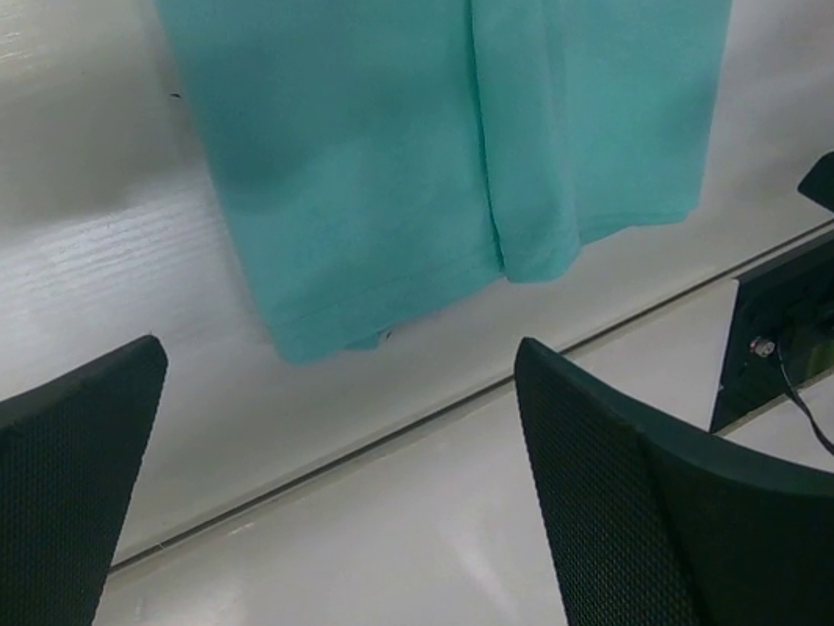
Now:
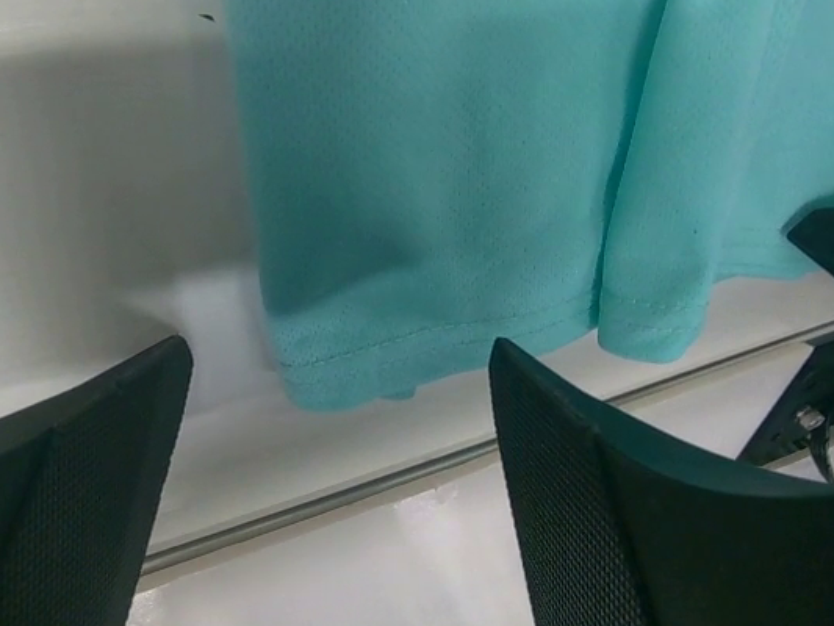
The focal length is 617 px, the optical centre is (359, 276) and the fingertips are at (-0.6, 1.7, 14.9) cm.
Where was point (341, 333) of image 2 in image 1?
[307, 297]
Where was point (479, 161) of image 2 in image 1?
[375, 159]
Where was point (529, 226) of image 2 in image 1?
[426, 198]
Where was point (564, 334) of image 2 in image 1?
[478, 278]
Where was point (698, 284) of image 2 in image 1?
[557, 214]
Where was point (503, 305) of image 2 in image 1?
[422, 262]
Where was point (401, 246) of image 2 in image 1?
[335, 226]
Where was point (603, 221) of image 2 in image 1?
[485, 188]
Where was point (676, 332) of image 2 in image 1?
[554, 254]
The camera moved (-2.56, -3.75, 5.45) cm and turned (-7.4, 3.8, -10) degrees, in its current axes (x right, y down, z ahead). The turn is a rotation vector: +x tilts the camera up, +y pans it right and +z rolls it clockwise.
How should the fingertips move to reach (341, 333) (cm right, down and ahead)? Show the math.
Same point in image 1: (307, 297)
Lens distortion: small
Without the rotation = (307, 297) rotated by (7.4, -3.8, 10) degrees = (269, 204)
Shift in y = 204 - 333 = -129 px
Pixels from centre = 204 - 276 = -72 px
Depth = (focal length × move down - pixels from centre × move ahead) / shift = (617 × (-3.75) - (-72) × 5.45) / (-129) = (-2313.75 - (-392.4)) / (-129) = -1921.35 / (-129) = 14.9 cm
Right of the camera = (x - centre x) × depth / focal length = (341 - 359) × 14.9 / 617 = -0.4 cm
Down from the camera = (y - centre y) × depth / focal length = (333 - 276) × 14.9 / 617 = 1.4 cm
Offset = (right, down, depth) - fingertips = (-0.4, 1.4, 14.9) - (-0.6, 1.7, 14.9) = (0.2, -0.3, 0.0) cm
Between the fingers? yes
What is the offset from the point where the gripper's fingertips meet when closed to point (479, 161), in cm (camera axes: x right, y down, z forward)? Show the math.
Same point in image 1: (375, 159)
Lens distortion: small
Without the rotation = (375, 159) rotated by (7.4, -3.8, 10) degrees = (362, 76)
Shift in x = 362 - 479 = -117 px
Pixels from centre = 362 - 359 = 3 px
Depth = (focal length × move right - pixels from centre × move ahead) / shift = (617 × (-2.56) - 3 × 5.45) / (-117) = (-1579.52 - 16.35) / (-117) = -1595.87 / (-117) = 13.6 cm
Right of the camera = (x - centre x) × depth / focal length = (479 - 359) × 13.6 / 617 = 2.6 cm
Down from the camera = (y - centre y) × depth / focal length = (161 - 276) × 13.6 / 617 = -2.5 cm
Offset = (right, down, depth) - fingertips = (2.6, -2.5, 13.6) - (-0.6, 1.7, 14.9) = (3.2, -4.2, -1.3) cm
Between the fingers? no
